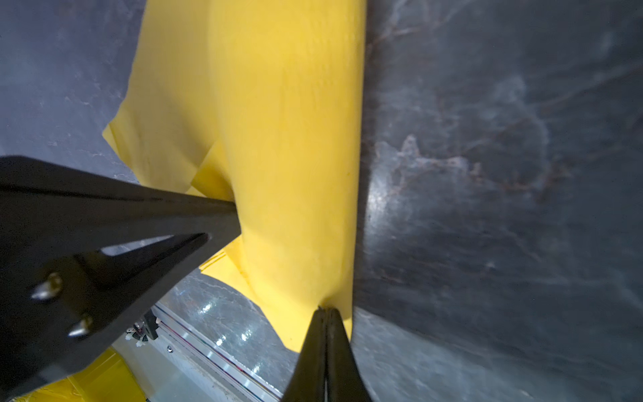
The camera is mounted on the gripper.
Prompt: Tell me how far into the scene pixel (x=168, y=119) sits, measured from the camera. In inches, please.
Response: 4.6

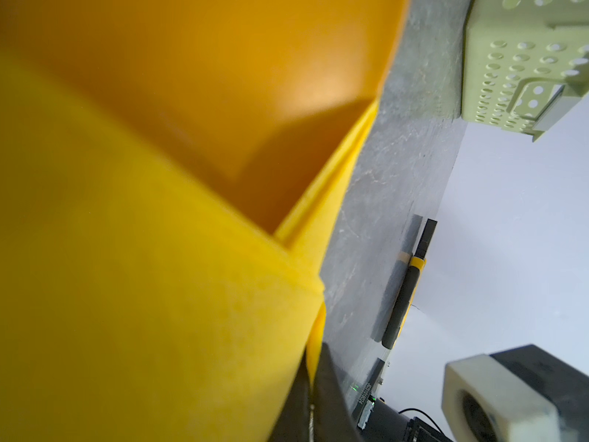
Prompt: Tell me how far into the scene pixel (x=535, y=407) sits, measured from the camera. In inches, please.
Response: 3.2

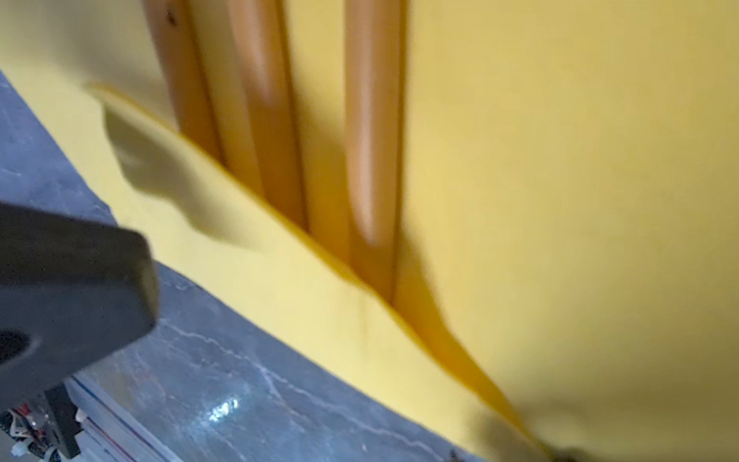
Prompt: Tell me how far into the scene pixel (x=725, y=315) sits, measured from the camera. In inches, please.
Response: 2.3

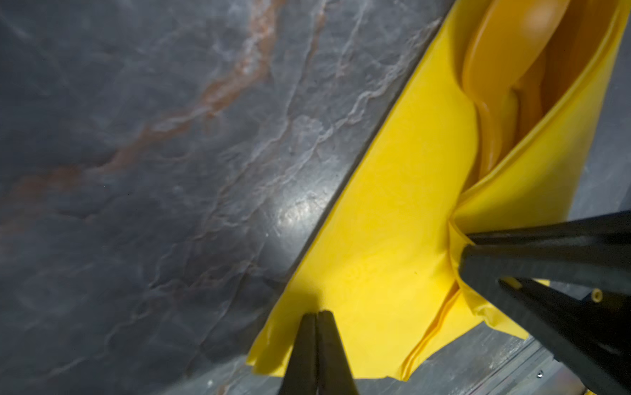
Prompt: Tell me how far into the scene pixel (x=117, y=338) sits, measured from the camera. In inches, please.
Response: 2.8

